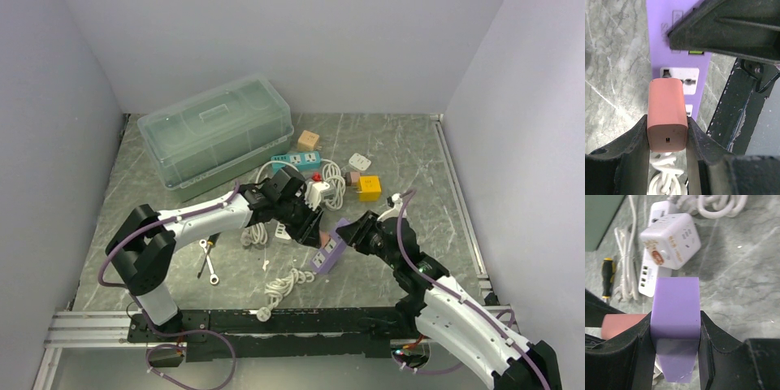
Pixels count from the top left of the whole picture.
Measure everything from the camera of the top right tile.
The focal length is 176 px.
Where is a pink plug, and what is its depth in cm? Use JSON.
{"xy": [666, 118], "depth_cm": 11.1}
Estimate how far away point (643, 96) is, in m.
0.243
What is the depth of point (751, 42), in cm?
12.1
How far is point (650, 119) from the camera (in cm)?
11.3
